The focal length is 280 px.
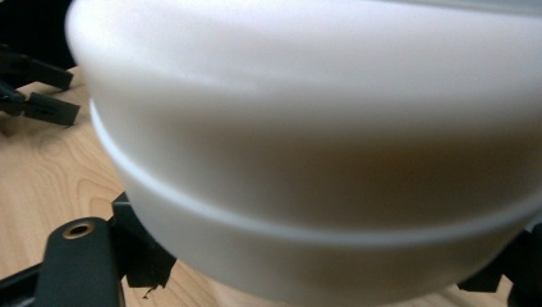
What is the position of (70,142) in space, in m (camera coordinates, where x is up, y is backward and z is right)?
(0.011, -0.263, -0.190)

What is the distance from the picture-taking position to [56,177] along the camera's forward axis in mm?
229

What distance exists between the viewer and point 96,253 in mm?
62

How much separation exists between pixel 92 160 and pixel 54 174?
0.03 meters

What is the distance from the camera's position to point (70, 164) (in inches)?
9.43

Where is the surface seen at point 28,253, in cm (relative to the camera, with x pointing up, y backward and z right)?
(-6.4, -17.8, -15.6)

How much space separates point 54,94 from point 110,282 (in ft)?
1.25

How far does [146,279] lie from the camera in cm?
7.9

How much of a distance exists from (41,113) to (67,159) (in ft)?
0.19

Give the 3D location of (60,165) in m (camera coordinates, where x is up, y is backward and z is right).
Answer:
(-0.010, -0.240, -0.182)

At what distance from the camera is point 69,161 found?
0.24 meters

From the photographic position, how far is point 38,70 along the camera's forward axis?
319 mm

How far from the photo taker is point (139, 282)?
0.08 meters

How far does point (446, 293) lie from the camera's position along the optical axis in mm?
132

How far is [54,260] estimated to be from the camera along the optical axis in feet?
0.20

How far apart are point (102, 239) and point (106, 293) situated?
18 millimetres
